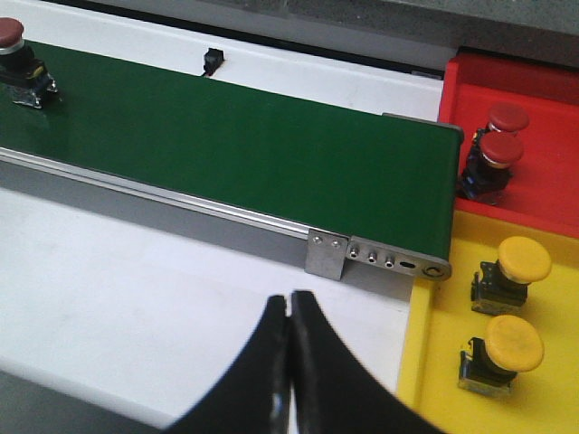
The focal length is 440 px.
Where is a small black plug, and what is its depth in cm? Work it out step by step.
Location: (213, 59)
Opposite edges: (213, 73), (214, 48)
Span in the image = sqrt((214 - 213)^2 + (73 - 48)^2) = 25 px
Actual span: about 3.4 cm
Depth = focal length * actual span / span in the image = 440 * 3.4 / 25 = 59.8 cm
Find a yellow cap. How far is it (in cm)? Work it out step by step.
Location: (513, 344)
Opposite edges: (485, 343), (542, 343)
Span in the image = 542 - 485 = 57 px
Actual span: about 3.6 cm
Depth = focal length * actual span / span in the image = 440 * 3.6 / 57 = 27.8 cm
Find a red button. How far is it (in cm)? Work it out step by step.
Location: (507, 117)
Opposite edges: (488, 117), (527, 117)
Span in the image = 527 - 488 = 39 px
Actual span: about 3.5 cm
Depth = focal length * actual span / span in the image = 440 * 3.5 / 39 = 39.5 cm
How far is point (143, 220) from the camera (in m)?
0.45
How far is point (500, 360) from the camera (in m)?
0.29
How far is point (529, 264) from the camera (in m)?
0.33
